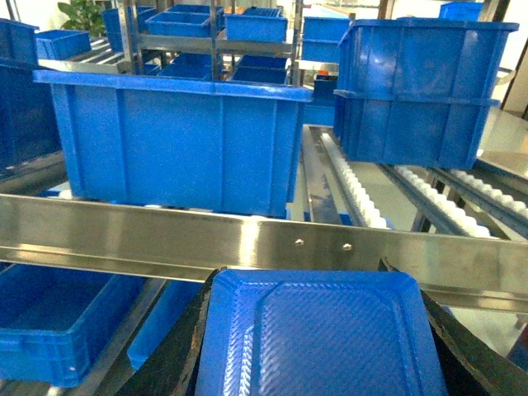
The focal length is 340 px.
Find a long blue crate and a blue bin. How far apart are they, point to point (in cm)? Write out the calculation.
Long blue crate: at (171, 142), depth ≈ 42.4 cm
Blue bin: at (307, 333), depth ≈ 6.5 cm
Difference across the image ≈ 17.1 cm
Depth difference = 42.4 - 6.5 = 35.9 cm
Straight-line distance = √(difference across the image² + depth difference²) = √(17.1² + 35.9²) = 39.8 cm
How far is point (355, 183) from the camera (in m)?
0.660
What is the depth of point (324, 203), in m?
0.467
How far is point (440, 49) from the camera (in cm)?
74.2
